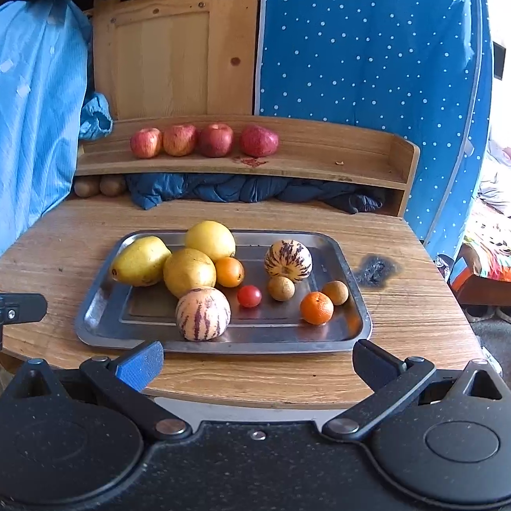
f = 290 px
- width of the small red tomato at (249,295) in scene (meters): 0.026
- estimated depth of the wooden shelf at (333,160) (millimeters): 510
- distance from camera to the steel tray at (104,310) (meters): 0.290
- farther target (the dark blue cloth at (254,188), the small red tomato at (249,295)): dark blue cloth
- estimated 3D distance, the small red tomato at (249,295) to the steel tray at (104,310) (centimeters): 16.1
